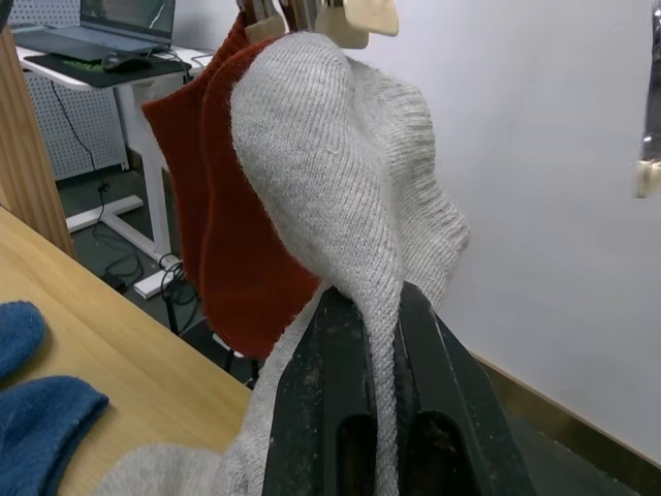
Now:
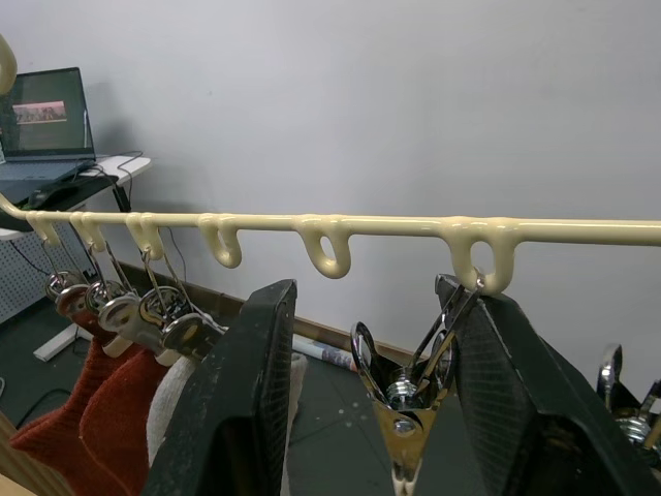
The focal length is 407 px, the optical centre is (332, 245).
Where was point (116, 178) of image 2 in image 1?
[189, 66]
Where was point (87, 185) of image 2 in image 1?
[160, 64]
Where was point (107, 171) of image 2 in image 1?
[182, 58]
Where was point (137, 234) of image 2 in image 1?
moved
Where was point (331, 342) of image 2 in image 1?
hidden
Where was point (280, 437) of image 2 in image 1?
on the gripper
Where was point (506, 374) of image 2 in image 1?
on the gripper
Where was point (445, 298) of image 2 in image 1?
on the gripper
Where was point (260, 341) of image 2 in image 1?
on the gripper
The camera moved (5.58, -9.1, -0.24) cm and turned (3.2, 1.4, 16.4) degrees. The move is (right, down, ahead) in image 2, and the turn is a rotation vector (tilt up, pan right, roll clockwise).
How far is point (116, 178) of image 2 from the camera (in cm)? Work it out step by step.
Match in image 1: (189, 66)
Lens distortion: small
With the camera's turn undone = (189, 66) rotated by (-3.2, -1.4, -16.4) degrees = (140, 139)
Shift in y = 139 - 178 = -39 px
Pixels from centre = 139 - 245 = -106 px
Depth = (focal length × move down - pixels from centre × move ahead) / shift = (407 × (-9.1) - (-106) × (-0.24)) / (-39) = (-3703.7 - 25.44) / (-39) = -3729.14 / (-39) = 95.6 cm
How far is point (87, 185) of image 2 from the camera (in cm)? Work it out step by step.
Match in image 1: (160, 64)
Lens distortion: small
With the camera's turn undone = (160, 64) rotated by (-3.2, -1.4, -16.4) degrees = (111, 145)
Shift in y = 145 - 185 = -40 px
Pixels from centre = 145 - 245 = -100 px
Depth = (focal length × move down - pixels from centre × move ahead) / shift = (407 × (-9.1) - (-100) × (-0.24)) / (-40) = (-3703.7 - 24) / (-40) = -3727.7 / (-40) = 93.2 cm
